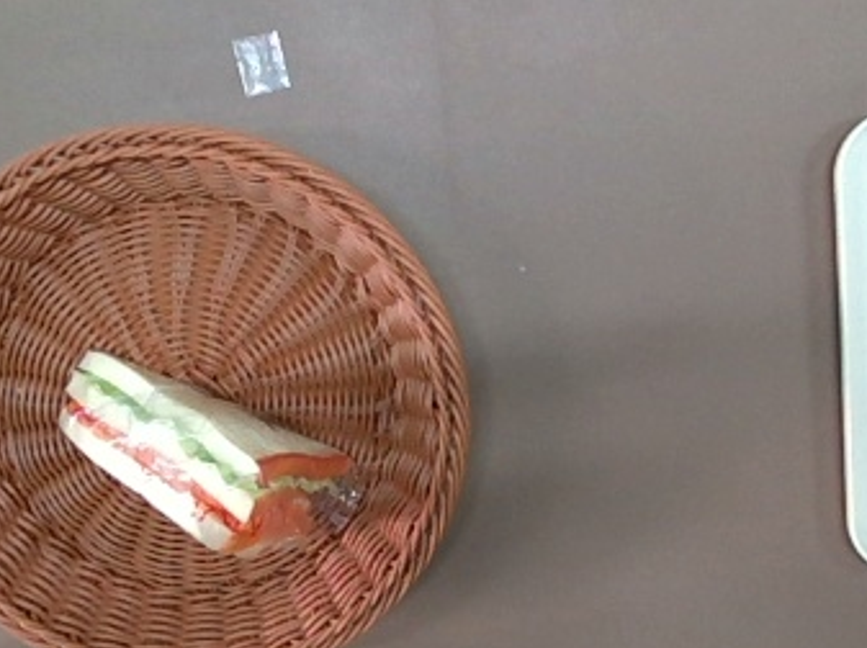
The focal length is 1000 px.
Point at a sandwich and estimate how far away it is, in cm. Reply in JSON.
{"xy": [201, 453], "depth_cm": 46.0}
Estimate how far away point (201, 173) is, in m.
0.501
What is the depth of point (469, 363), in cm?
55.7
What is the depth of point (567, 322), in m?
0.555
